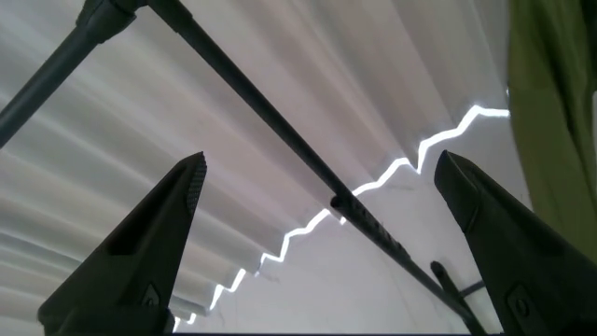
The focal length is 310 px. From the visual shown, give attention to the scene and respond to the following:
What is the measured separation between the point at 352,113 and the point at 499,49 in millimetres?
586

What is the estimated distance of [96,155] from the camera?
1036 millimetres

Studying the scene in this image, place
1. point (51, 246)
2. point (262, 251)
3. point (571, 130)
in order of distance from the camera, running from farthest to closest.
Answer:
point (262, 251)
point (51, 246)
point (571, 130)

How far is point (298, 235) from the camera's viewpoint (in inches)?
61.04

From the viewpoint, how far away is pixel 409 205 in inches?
49.30

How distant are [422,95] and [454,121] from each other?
0.797ft

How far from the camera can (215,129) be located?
1098 mm

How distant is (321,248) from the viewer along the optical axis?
1416mm

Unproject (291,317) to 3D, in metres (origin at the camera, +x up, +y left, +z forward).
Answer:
(-0.634, 0.022, 1.291)

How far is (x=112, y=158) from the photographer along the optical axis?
1060mm

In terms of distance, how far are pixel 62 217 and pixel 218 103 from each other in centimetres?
75.1

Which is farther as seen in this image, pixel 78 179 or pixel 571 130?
pixel 78 179

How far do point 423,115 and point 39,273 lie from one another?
5.768 feet

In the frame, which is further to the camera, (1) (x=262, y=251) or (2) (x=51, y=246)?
(1) (x=262, y=251)

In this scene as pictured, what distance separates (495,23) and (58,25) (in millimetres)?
1382

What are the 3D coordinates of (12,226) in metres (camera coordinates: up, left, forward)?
(-0.204, 1.048, 1.092)

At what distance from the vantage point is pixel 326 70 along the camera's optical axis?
1.06m

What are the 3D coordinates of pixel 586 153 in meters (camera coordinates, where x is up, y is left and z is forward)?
(0.029, -0.482, 0.493)

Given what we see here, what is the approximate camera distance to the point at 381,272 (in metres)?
1.16

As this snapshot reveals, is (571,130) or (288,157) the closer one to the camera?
(571,130)

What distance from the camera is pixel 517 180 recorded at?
104.0 cm

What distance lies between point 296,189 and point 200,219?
1.438 feet

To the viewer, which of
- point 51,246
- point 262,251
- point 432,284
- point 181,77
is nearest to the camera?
point 432,284
